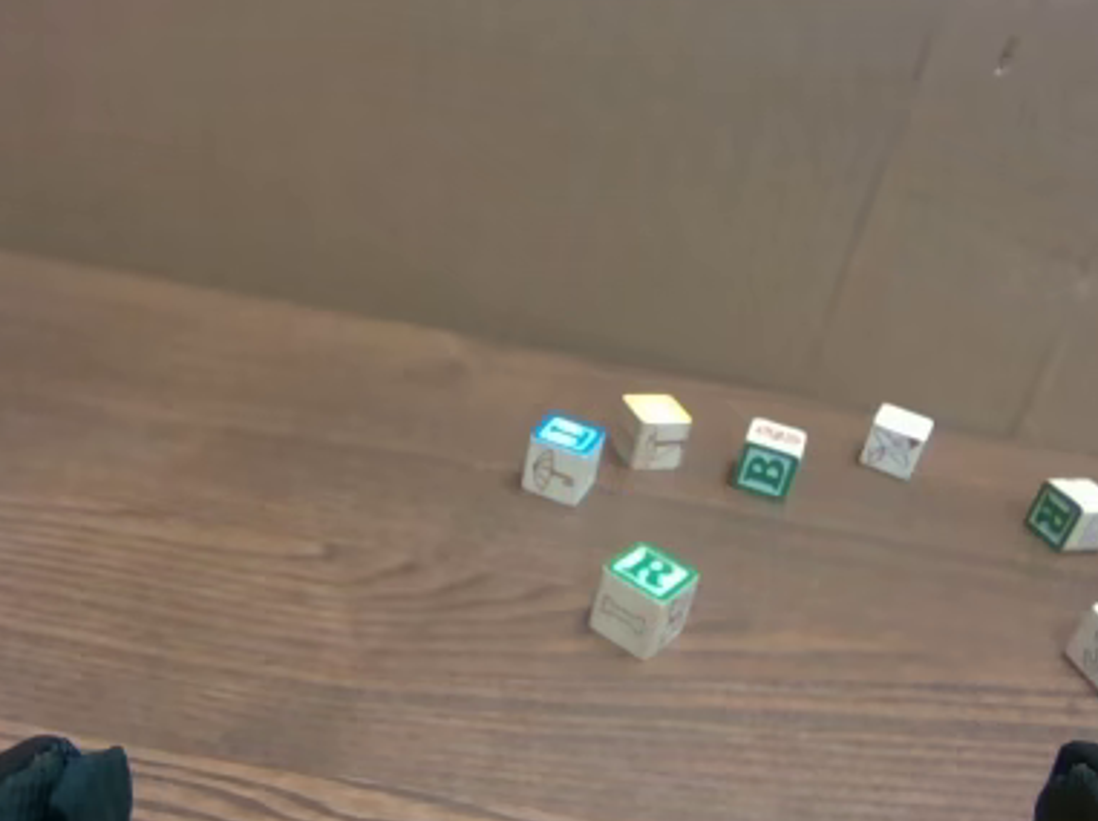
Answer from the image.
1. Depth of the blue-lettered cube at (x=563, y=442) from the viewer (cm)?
I'd estimate 45.0 centimetres.
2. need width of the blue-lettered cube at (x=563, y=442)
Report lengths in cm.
Looks like 3.5 centimetres.
